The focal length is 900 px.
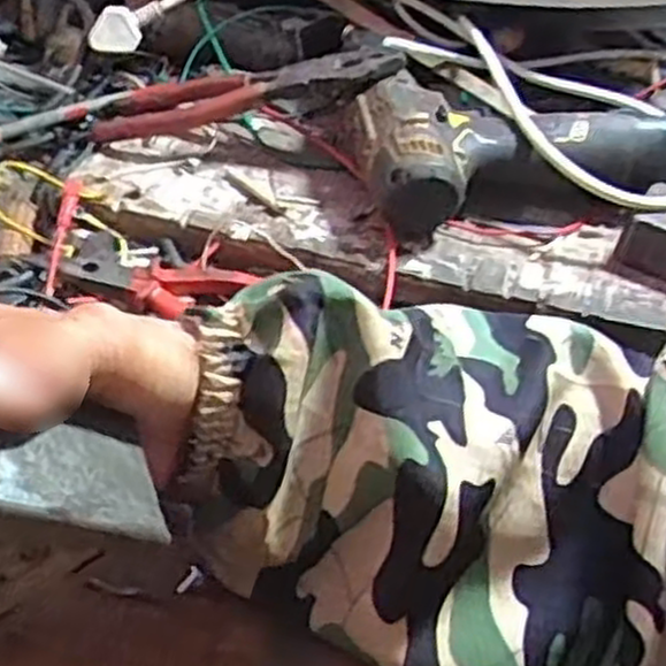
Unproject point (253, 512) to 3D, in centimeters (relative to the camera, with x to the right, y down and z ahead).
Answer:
(-2.9, 6.4, 32.3)

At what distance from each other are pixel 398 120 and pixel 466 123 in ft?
0.153

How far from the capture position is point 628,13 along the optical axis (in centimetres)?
65.1

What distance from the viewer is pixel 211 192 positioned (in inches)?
21.74

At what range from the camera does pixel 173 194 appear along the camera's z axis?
0.547 m

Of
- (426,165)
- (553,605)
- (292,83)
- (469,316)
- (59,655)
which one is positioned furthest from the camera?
(292,83)

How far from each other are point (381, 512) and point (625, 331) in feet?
0.708

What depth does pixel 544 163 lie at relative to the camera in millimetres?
530

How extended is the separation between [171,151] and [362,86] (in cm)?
13.1

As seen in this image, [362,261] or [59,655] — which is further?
[362,261]

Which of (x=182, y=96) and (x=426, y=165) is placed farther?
(x=182, y=96)

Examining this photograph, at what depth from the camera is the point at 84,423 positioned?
275 millimetres

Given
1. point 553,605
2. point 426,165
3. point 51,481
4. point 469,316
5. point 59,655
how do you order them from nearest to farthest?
point 51,481, point 59,655, point 553,605, point 469,316, point 426,165

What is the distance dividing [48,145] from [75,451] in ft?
1.326

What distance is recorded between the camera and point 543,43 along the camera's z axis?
667mm

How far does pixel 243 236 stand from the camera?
0.525m

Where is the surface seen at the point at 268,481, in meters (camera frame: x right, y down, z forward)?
(-0.023, 0.053, 0.320)

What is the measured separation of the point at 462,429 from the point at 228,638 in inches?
4.88

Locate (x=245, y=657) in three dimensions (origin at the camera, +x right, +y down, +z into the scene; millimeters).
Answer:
(-34, 126, 349)

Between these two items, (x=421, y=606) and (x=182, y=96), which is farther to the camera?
(x=182, y=96)

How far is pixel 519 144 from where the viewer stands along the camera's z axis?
0.543 metres

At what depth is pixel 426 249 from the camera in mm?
526

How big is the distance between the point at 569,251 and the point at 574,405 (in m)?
0.166
